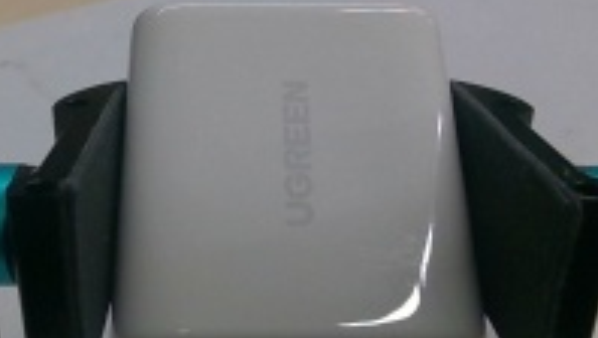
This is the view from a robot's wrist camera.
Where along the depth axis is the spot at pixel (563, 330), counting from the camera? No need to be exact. about 8 cm
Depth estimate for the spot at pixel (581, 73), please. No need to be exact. about 34 cm
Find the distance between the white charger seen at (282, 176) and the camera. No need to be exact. about 9 cm
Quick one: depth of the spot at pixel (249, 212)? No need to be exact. about 9 cm
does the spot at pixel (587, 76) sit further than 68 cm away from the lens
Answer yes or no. no
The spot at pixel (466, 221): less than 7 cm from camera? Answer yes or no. no
